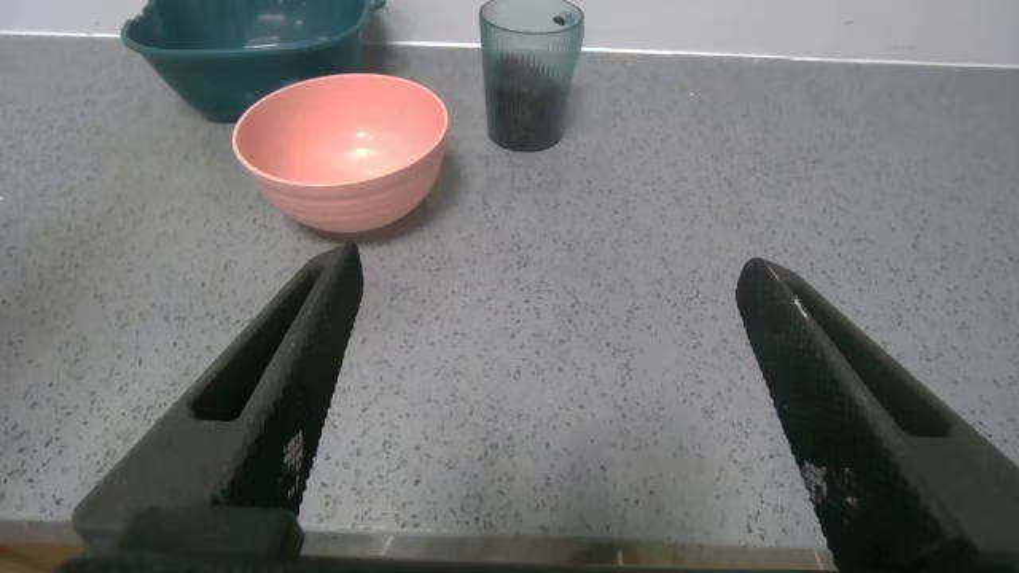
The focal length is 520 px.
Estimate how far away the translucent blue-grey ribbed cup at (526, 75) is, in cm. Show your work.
Actual size ≈ 7.2 cm
Opposite edges: (484, 75), (572, 75)
Size in pixels = 572 − 484 = 88 px
Distance = focal length × actual size ÷ size in pixels = 520 × 7.2 ÷ 88 = 42.5 cm
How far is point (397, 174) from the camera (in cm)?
32.8
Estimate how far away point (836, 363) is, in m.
0.087
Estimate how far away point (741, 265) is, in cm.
37.3
